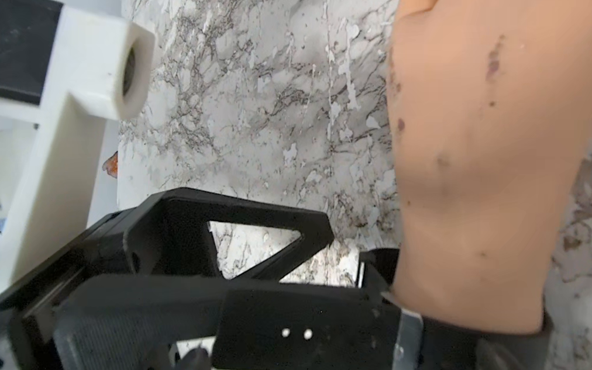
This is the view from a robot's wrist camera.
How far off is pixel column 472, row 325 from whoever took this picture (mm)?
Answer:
106 millimeters.
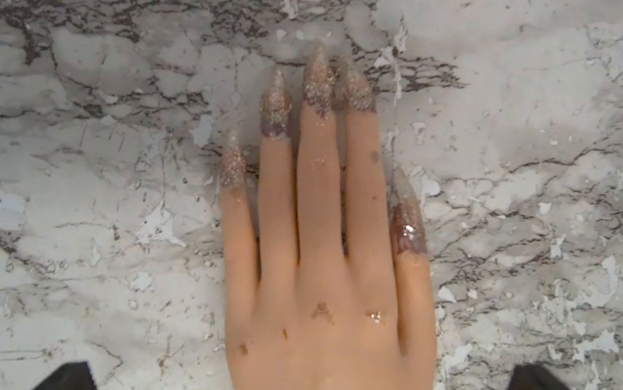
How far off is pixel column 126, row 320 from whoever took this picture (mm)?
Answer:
186 millimeters.
